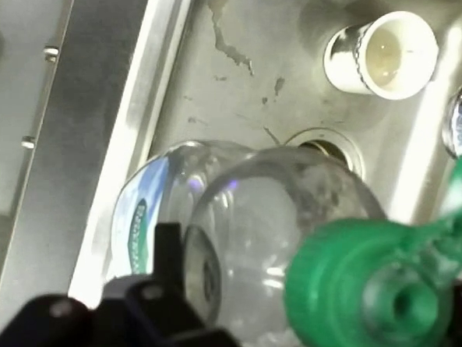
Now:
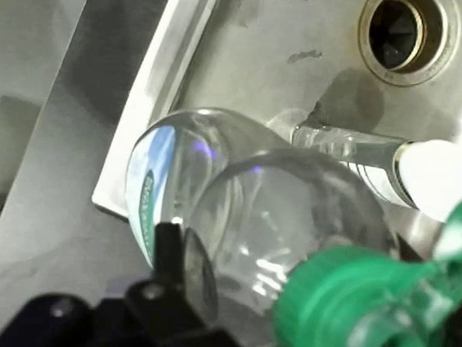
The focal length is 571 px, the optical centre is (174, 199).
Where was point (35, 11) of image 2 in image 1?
out of view
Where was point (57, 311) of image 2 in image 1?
on the gripper
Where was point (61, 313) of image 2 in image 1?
on the gripper
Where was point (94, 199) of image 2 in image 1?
out of view
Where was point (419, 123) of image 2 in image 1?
hidden
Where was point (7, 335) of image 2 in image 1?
on the gripper
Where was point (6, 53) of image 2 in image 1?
out of view
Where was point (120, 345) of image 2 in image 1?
on the gripper
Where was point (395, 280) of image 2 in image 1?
on the gripper
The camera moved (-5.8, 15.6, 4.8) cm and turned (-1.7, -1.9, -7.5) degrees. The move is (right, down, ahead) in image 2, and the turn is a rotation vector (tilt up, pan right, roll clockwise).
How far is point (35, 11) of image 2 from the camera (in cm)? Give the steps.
Same point in image 1: out of view, so can't triangulate
Depth by eye ~ 125.9 cm
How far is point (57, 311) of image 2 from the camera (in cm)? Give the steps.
Same point in image 1: it moves with the camera, so can't triangulate
Depth by eye ~ 11.2 cm
